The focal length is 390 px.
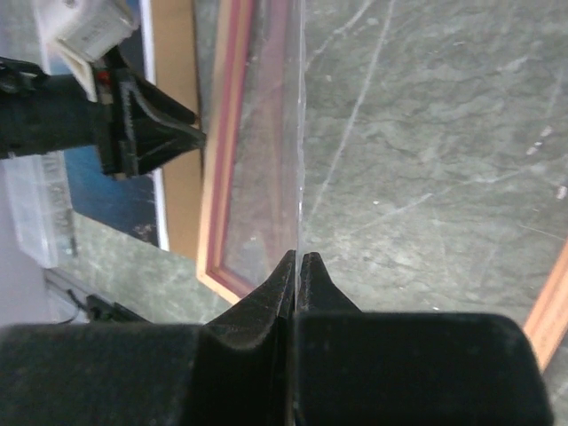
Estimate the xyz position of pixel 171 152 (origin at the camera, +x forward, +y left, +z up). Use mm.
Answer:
(375, 105, 58)

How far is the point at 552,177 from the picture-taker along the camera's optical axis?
0.734ft

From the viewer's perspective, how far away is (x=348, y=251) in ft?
1.105

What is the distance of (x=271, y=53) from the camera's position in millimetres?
345

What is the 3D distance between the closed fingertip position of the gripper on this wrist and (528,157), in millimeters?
176

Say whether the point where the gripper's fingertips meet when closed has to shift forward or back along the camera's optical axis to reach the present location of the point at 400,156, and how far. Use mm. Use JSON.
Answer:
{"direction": "forward", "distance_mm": 137}

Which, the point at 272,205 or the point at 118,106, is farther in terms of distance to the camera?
the point at 272,205

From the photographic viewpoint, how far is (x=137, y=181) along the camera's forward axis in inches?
20.72

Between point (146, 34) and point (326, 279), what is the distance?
0.432m

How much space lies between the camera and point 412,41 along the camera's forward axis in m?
0.262

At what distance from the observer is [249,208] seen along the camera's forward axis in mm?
405

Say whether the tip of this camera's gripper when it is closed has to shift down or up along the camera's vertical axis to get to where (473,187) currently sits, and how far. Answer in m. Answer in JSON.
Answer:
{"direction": "up", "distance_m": 0.036}

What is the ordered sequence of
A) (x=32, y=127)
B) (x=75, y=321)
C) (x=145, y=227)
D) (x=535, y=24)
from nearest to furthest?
(x=535, y=24)
(x=32, y=127)
(x=145, y=227)
(x=75, y=321)

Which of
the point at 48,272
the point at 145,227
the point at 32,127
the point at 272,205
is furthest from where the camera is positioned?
the point at 48,272

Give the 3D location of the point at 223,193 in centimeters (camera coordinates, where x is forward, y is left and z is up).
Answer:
(42.1, 6.4, 2.1)

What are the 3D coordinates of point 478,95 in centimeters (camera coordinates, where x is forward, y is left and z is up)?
(24.1, -12.8, 7.8)

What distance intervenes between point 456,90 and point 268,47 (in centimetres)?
17.4

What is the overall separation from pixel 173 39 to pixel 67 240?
462 mm

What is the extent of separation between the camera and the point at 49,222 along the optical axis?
689 mm

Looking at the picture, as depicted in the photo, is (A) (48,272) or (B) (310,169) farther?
(A) (48,272)

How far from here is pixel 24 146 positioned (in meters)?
0.296

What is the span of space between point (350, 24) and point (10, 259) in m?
0.806

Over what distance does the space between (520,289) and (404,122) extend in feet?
0.472

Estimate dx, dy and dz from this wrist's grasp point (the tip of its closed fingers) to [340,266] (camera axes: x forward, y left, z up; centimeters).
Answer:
(19.6, -4.3, -3.0)

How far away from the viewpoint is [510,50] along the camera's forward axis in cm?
22.4

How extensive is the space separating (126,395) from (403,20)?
0.292m

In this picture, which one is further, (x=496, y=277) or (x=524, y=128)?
(x=496, y=277)
